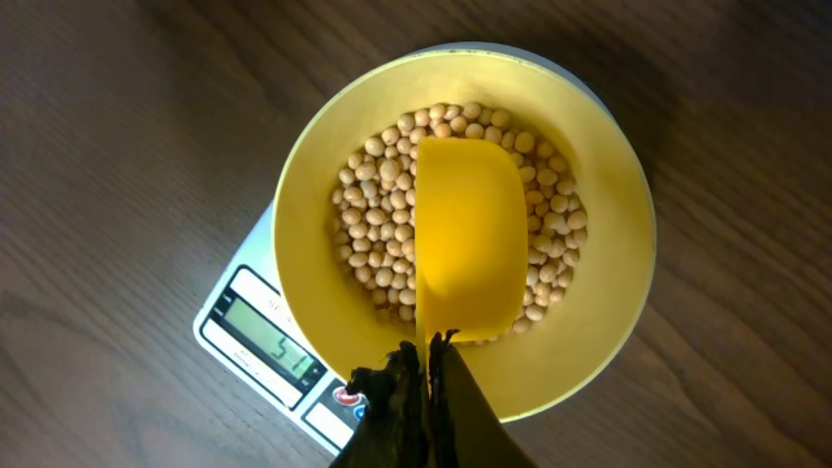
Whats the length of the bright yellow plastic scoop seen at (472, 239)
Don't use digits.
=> Fifty-nine millimetres.
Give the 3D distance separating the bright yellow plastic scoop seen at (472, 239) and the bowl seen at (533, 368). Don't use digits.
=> Sixty-four millimetres.
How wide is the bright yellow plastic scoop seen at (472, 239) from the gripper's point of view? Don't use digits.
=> Thirty-two millimetres.
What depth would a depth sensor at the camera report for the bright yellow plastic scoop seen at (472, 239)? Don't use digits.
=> One hundred fifteen millimetres.
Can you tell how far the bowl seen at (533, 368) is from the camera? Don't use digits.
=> One hundred fifty millimetres.
